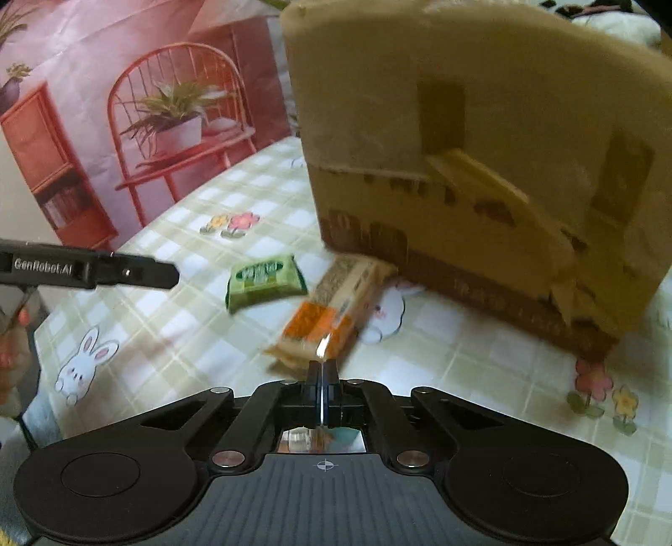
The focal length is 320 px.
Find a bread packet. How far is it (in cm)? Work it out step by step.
Position in the image: (337, 308)
Edge pixels: (310, 294), (356, 329)
Size in the image = √((356 − 310)² + (329 − 294)²) = 58 px
True size ≈ 4.5 cm
Distance from the camera = focal length × true size / size in the image = 320 × 4.5 / 58 = 24.8 cm
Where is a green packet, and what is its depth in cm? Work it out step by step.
Position in the image: (276, 277)
Edge pixels: (227, 291), (300, 271)
Size in the image = √((300 − 227)² + (291 − 271)²) = 76 px
True size ≈ 7.1 cm
Distance from the camera = focal length × true size / size in the image = 320 × 7.1 / 76 = 29.9 cm
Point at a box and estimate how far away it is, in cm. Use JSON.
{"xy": [488, 148], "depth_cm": 14.8}
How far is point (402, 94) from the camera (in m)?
0.159
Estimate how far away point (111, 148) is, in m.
0.695
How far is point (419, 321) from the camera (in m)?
0.248
